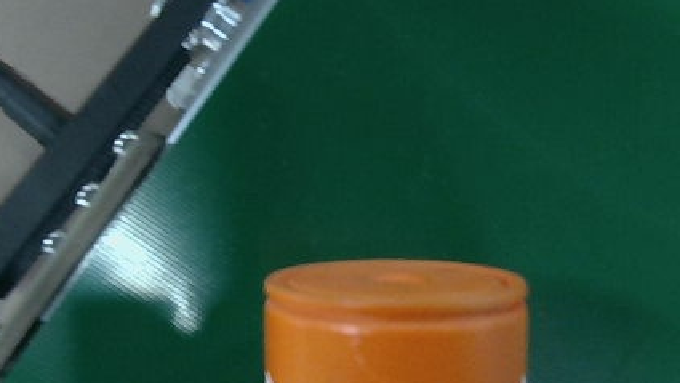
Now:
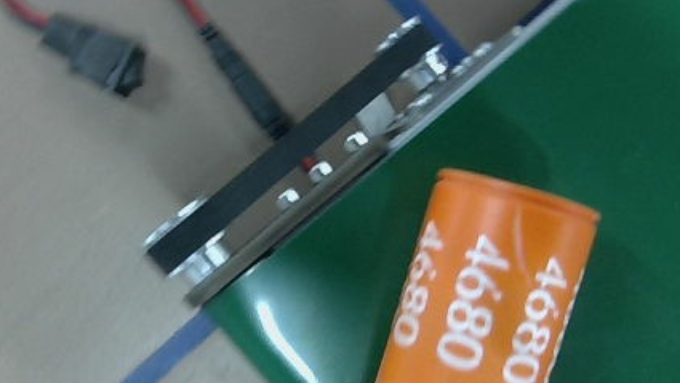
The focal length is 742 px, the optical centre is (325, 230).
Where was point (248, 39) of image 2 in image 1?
[14, 47]
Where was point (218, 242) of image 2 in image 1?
out of view
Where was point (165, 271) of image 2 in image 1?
out of view
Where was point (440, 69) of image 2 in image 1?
[232, 21]
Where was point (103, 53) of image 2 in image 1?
out of view
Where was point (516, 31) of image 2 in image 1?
out of view
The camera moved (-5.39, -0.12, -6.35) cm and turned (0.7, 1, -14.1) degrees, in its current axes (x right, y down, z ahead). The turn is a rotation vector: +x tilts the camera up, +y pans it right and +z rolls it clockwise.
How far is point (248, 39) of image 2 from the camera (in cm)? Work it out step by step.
Match in image 1: (14, 47)
Lens distortion: small
Without the rotation = (14, 47) rotated by (-0.7, -1, 14.1) degrees = (53, -17)
Disparity in x = 53 - 248 = -195 px
Pixels from centre = 53 - 325 = -272 px
Depth = (focal length * move right - pixels from centre * move ahead) / disparity = (742 * (-5.39) - (-272) * (-6.35)) / (-195) = (-3999.38 - 1727.2) / (-195) = -5726.58 / (-195) = 29.4 cm
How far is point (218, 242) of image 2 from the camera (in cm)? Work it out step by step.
Match in image 1: out of view, so can't triangulate
Depth by eye ~ 23.5 cm
